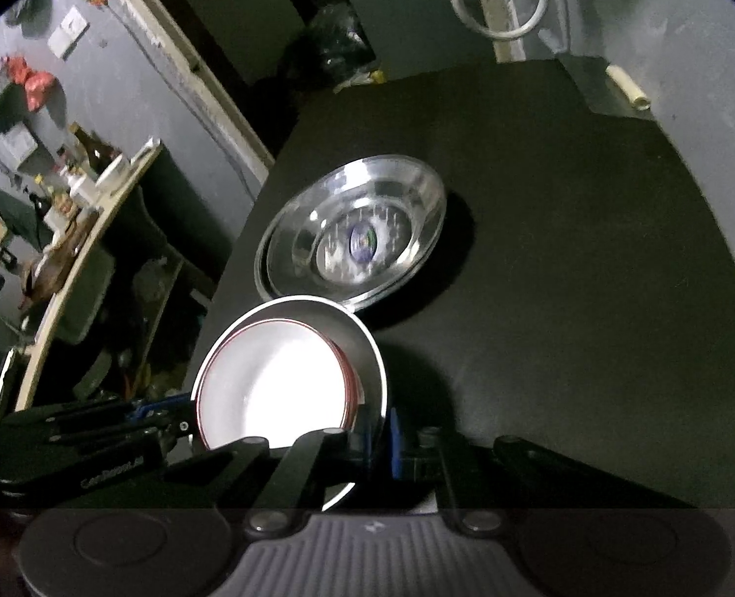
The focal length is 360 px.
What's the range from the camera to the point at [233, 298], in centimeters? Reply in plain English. The range from the camera to the point at [233, 298] is 34.8 centimeters.
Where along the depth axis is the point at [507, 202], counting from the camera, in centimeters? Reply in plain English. In this image, the depth of the point at [507, 202] is roughly 28.1 centimeters.
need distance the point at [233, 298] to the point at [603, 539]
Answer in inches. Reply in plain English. Going straight from the point at [233, 298] to the point at [603, 539] covers 14.0 inches.
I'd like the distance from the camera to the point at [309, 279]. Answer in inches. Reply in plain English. The distance from the camera to the point at [309, 279] is 11.8 inches.
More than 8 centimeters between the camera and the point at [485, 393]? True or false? True
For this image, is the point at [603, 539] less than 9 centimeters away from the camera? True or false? True
